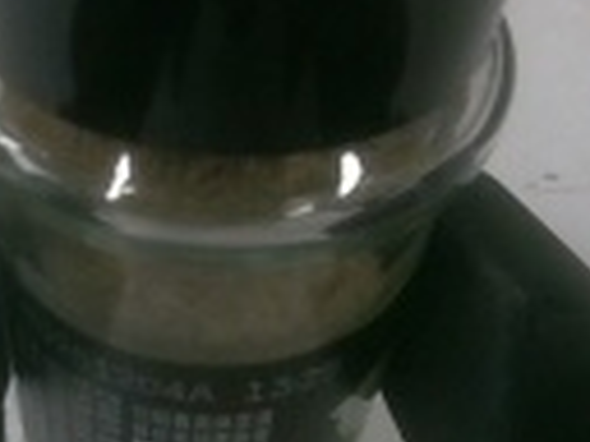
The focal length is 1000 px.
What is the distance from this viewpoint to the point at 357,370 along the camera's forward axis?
8.0 cm

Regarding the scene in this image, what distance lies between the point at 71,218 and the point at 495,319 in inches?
1.33

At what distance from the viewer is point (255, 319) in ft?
0.223

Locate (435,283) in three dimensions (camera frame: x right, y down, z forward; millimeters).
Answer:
(11, 5, 87)

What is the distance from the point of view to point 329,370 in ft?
0.250

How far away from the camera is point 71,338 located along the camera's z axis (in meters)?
0.072

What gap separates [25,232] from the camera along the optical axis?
0.219 ft

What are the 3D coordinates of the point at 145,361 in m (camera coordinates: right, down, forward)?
(-0.011, 0.010, 0.071)

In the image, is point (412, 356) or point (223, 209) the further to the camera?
point (412, 356)

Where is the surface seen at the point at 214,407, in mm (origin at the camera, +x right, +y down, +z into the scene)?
(-6, 13, 74)

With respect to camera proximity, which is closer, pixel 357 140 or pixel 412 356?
pixel 357 140

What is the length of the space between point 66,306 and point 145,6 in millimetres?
26

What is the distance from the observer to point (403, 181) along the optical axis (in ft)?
0.212

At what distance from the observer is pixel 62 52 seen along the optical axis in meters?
0.056

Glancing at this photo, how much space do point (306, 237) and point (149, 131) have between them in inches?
0.46

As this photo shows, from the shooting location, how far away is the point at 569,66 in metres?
0.206

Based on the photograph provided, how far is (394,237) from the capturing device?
69 mm

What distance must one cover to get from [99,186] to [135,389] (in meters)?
0.020

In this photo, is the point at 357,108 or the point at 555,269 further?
the point at 555,269
